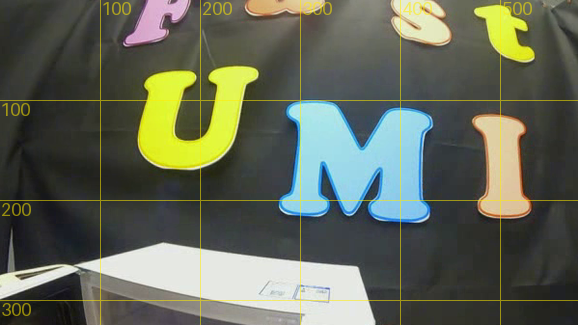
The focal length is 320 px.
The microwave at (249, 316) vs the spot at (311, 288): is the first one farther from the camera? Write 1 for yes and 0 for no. 0
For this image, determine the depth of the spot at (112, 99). 82cm
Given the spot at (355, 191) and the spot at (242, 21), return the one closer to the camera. the spot at (355, 191)
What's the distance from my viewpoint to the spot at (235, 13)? 86cm
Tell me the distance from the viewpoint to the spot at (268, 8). 85cm
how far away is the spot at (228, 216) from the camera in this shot 71cm
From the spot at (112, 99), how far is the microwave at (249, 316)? 84cm
